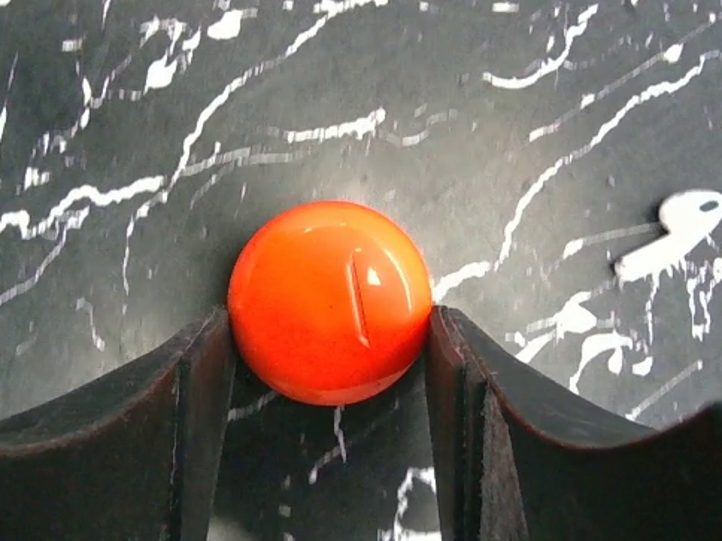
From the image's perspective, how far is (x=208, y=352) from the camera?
0.352 feet

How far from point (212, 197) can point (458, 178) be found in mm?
67

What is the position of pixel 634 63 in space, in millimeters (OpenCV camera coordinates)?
(79, -60, 166)

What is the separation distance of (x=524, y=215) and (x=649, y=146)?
0.04m

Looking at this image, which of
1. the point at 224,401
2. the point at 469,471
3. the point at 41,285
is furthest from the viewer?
the point at 41,285

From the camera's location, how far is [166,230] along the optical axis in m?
0.15

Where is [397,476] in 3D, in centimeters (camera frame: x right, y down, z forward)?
(1.0, 5.5, 15.9)

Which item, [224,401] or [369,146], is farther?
[369,146]

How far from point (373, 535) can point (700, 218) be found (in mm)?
122

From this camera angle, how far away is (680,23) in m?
0.17

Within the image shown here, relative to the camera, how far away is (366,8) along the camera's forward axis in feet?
0.52

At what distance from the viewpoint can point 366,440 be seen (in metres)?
0.16

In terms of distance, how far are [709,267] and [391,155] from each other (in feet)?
0.32

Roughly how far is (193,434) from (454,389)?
39 mm

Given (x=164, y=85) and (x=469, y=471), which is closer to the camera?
(x=469, y=471)

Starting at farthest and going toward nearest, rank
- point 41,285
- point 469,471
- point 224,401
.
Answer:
1. point 41,285
2. point 224,401
3. point 469,471

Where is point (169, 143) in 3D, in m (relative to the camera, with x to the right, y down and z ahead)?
(-0.050, -0.033, 0.153)

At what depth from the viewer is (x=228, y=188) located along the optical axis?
155 mm

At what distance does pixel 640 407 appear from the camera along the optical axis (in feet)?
0.54

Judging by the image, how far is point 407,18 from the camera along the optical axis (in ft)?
0.52

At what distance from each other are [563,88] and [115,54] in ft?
0.40

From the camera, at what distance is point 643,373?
16.6cm
